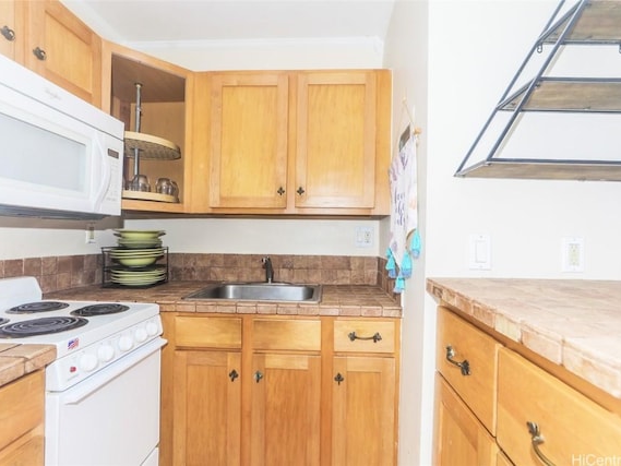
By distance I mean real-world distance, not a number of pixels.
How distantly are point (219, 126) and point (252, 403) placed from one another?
145 centimetres

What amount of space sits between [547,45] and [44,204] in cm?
176

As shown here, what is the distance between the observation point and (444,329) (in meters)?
0.96

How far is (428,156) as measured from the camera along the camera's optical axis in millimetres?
1037

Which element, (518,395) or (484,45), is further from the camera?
(484,45)

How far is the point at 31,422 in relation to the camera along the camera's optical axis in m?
0.83

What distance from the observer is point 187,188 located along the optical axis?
5.71 ft

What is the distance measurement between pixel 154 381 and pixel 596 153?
6.19 feet

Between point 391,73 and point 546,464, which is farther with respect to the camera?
point 391,73

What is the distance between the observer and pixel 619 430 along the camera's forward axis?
15.8 inches

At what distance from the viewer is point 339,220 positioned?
6.57 feet

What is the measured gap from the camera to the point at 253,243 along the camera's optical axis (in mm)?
2043

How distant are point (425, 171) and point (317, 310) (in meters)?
0.76

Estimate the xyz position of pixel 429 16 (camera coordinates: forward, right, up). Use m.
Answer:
(1.02, 0.40, 0.72)

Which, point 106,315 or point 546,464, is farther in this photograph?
point 106,315

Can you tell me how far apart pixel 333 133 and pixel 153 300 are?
1254 millimetres

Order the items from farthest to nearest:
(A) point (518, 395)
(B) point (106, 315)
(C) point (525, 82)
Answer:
(B) point (106, 315) > (C) point (525, 82) > (A) point (518, 395)

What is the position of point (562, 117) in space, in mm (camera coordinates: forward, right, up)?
(997, 827, 379)

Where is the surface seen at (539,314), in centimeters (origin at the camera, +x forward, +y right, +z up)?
(58, 43, -16)

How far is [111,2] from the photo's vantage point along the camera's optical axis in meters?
1.70

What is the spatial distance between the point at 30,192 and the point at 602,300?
1.64m

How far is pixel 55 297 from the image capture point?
4.96 feet

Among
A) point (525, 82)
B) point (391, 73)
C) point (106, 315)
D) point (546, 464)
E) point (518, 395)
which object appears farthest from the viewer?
point (391, 73)
